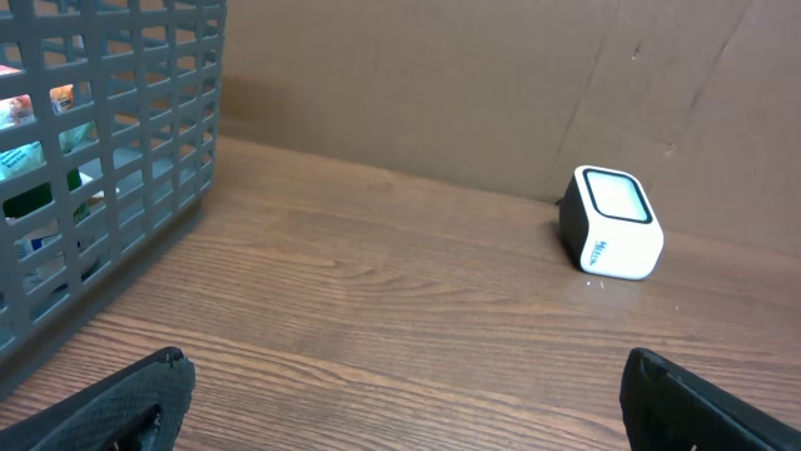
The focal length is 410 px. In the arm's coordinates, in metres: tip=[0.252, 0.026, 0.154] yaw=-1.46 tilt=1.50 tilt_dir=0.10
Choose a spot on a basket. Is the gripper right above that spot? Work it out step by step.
Basket: at (123, 135)
Spot straight below the gripper: below the picture
Gap right in the picture ~ -0.178 m
Gap up in the picture ~ 0.191 m
Picture right, in the arm's axes = (cos(yaw), sin(yaw)) = (cos(-1.46), sin(-1.46)) = (0.111, -0.994)
Picture up, in the arm's axes = (-sin(yaw), cos(yaw)) = (0.994, 0.111)
Move = gap right * picture right + gap up * picture up = -0.178 * (0.111, -0.994) + 0.191 * (0.994, 0.111) = (0.170, 0.198) m
Goal = tip + move = (0.252, 0.026) + (0.170, 0.198) = (0.422, 0.224) m
Distance to move = sqrt(0.170**2 + 0.198**2) = 0.261 m
Lined up (within 0.02 m)? 0.261 >= 0.02, so no
